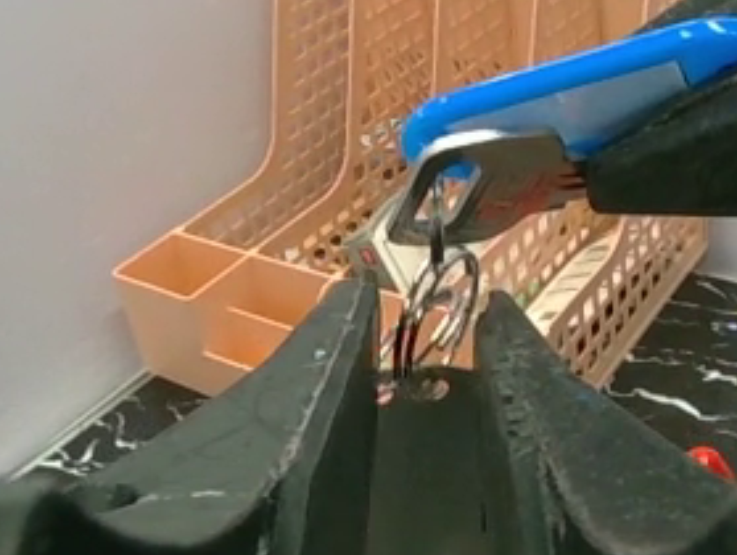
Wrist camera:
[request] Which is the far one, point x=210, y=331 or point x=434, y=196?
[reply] point x=210, y=331
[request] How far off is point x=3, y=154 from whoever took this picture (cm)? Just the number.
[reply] 70.0
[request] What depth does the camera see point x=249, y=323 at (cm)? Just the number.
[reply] 73.3
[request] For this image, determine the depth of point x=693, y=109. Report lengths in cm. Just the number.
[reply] 11.7
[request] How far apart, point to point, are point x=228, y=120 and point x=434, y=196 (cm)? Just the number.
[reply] 72.0
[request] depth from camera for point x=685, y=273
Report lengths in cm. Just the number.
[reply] 78.9
